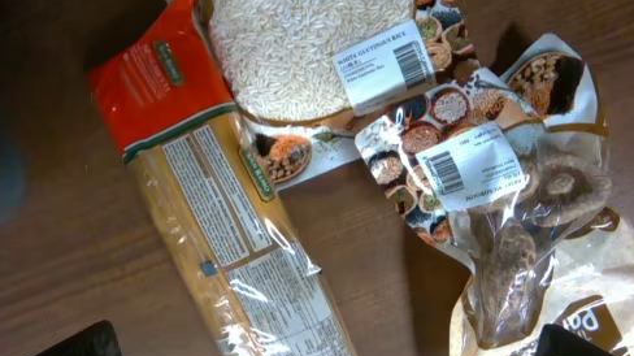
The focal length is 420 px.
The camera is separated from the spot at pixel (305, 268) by 23.6cm.
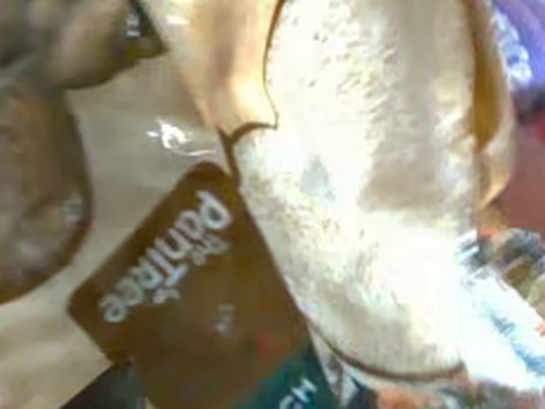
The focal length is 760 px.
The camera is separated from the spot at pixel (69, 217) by 24.0cm.
